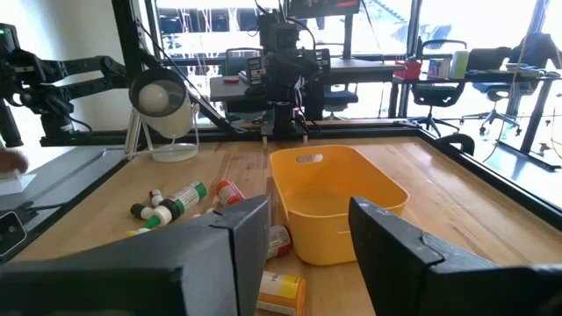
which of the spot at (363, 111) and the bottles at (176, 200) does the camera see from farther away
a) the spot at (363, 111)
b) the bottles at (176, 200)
a
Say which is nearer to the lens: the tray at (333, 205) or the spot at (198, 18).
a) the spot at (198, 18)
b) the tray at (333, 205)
b
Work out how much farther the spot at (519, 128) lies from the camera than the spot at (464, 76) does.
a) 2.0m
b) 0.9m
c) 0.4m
b
